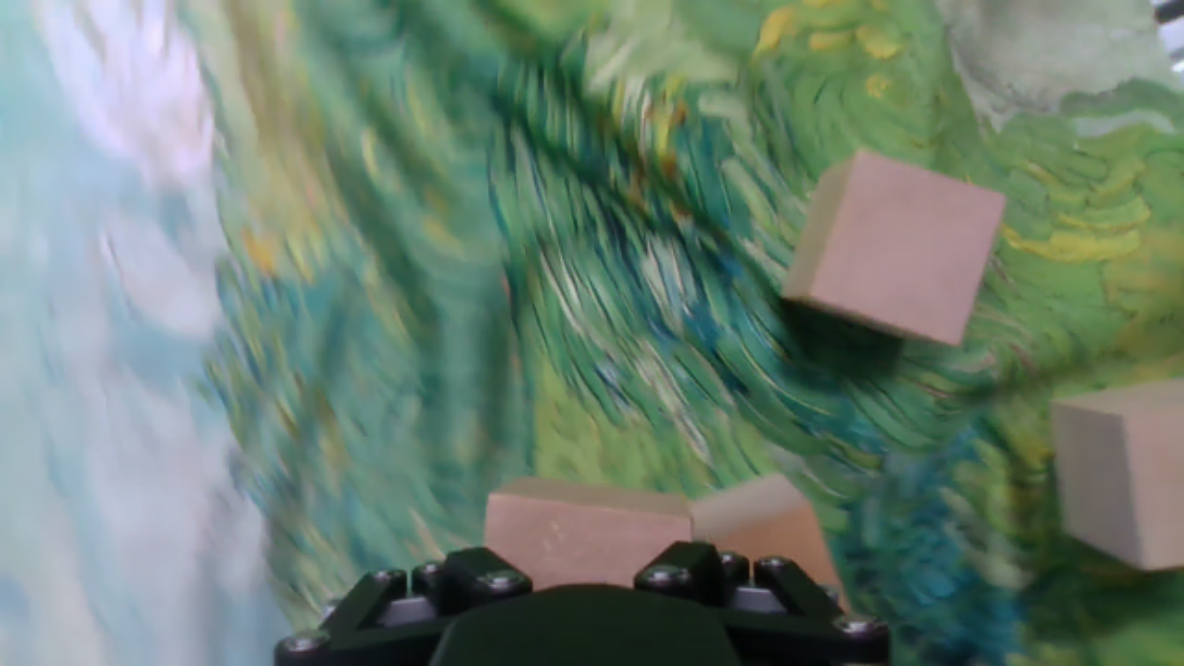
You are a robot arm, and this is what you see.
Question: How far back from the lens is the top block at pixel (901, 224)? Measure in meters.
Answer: 0.303 m

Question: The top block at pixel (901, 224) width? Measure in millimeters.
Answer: 66 mm

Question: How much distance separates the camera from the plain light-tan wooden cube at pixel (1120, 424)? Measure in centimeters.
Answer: 31.0 cm

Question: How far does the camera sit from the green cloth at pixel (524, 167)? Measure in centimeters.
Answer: 36.3 cm

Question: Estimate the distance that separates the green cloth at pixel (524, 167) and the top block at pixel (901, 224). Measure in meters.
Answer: 0.157 m

